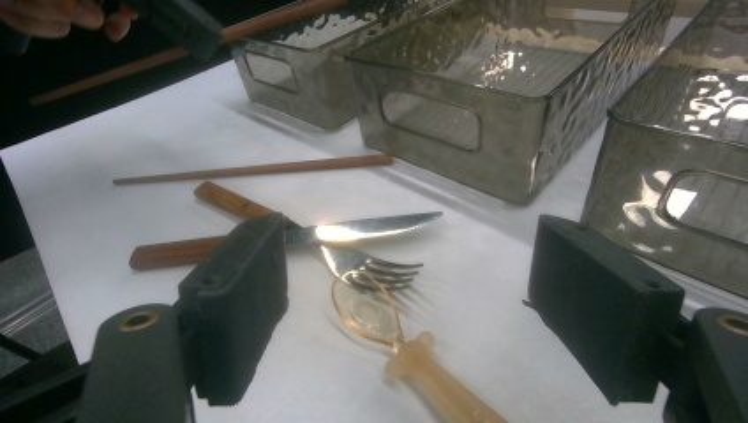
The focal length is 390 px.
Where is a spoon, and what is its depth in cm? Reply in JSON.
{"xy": [364, 305], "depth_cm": 20.9}
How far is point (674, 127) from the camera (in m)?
0.290
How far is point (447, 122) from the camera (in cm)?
29.3
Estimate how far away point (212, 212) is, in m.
0.291
